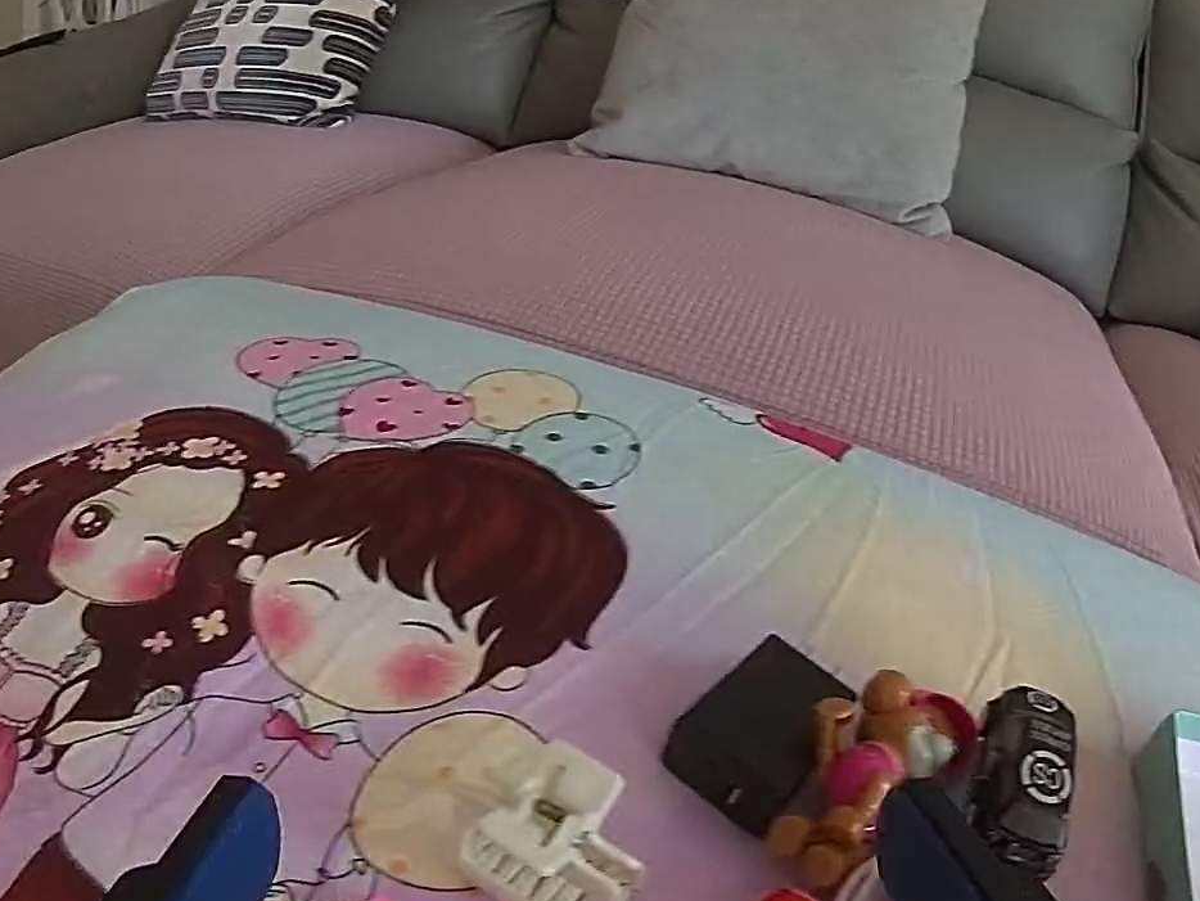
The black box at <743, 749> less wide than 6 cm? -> Yes
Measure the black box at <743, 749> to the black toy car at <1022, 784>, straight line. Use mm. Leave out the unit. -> 84
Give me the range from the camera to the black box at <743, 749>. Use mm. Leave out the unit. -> 220
